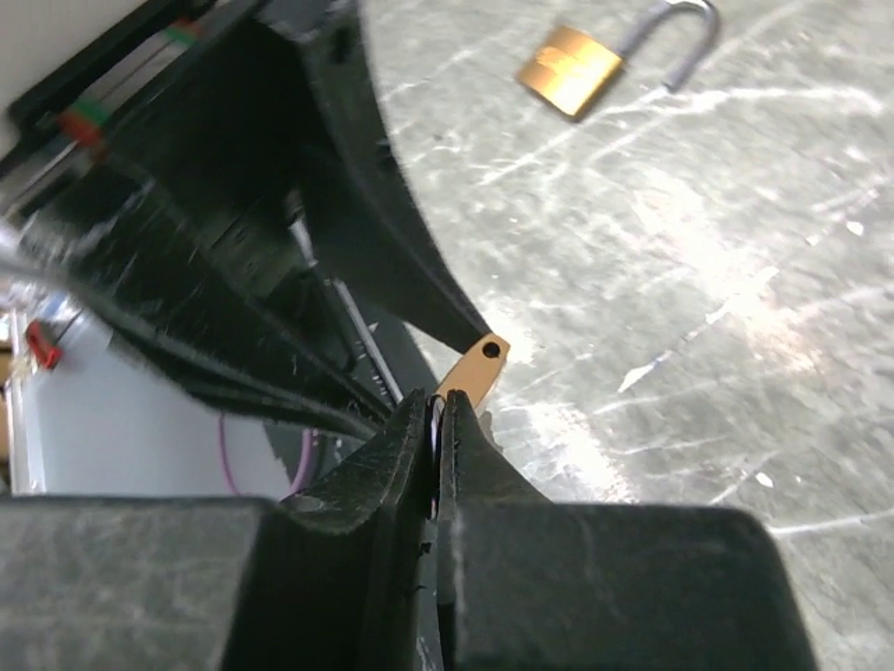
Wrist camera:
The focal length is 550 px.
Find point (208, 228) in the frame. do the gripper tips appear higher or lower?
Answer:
lower
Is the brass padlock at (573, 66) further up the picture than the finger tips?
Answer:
yes
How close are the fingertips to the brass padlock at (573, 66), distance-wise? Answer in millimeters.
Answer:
337 mm
